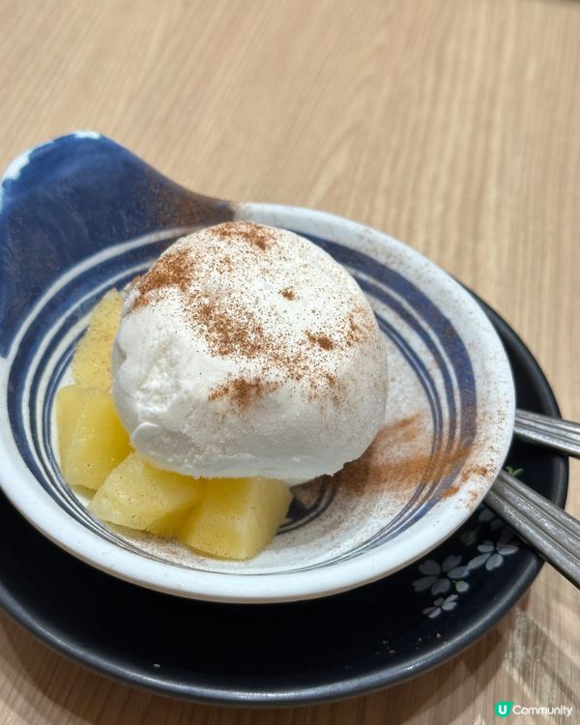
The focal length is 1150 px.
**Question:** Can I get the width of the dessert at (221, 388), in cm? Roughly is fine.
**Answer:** 6cm, roughly.

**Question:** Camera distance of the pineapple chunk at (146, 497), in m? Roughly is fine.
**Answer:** The pineapple chunk at (146, 497) sits about 0.27m away.

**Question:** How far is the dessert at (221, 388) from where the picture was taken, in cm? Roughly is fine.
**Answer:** 26cm from the camera.

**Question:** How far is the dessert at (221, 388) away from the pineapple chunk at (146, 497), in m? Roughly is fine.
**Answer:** I get 0.03m.

